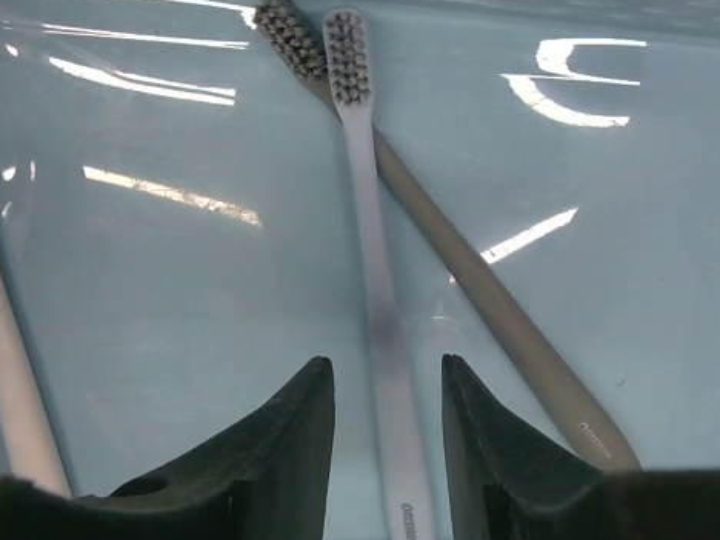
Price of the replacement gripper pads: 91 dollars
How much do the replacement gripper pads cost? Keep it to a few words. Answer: 91 dollars
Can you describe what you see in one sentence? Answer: Two toothbrushes, one pale and one brownish, lie crossed on a shiny blue-grey surface, with part of another pale handle at the left edge and dark gripper jaws at the bottom.
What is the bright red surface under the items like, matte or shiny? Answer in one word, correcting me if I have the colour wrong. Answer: Blue-grey
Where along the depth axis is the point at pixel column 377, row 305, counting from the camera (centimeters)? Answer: Depth: 17.1 cm.
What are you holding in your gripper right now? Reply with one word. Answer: Nothing
